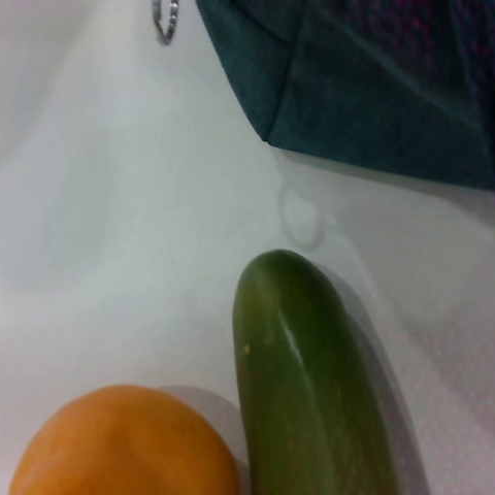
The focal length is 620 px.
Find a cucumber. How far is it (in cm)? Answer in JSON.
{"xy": [314, 382], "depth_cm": 19.1}
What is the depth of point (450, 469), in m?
0.205
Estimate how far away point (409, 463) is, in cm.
20.9
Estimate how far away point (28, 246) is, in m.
0.280
